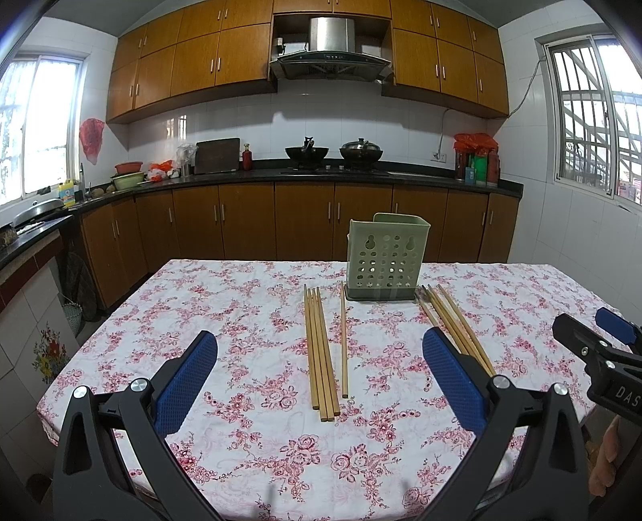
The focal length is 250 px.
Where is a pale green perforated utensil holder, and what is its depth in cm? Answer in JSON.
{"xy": [386, 248], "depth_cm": 39.1}
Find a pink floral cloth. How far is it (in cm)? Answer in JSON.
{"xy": [252, 444], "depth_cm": 18.1}
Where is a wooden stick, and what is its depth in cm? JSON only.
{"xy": [306, 303], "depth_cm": 41.7}
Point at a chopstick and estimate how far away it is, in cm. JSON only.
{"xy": [344, 332], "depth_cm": 34.3}
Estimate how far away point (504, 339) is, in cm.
30.5
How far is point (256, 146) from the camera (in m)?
1.892
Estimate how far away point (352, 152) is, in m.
1.618
